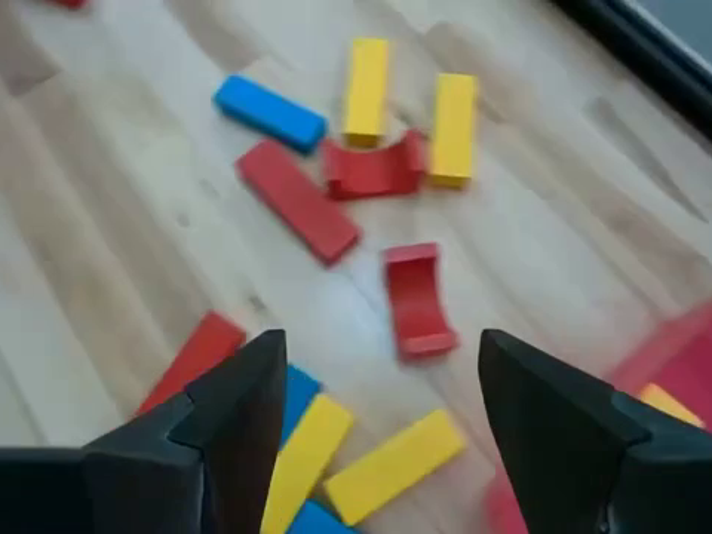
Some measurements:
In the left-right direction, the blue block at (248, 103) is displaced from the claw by 0.070 m to the left.
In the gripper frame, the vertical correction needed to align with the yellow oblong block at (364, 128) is 0.031 m up.
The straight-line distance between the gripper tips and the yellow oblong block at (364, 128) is 0.229 m.
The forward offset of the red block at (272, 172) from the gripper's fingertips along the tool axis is 0.212 m.
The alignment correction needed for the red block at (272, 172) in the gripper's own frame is 0.052 m to the left and 0.005 m up.
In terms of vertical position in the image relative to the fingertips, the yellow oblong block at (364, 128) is further up.
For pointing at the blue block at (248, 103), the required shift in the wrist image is up.
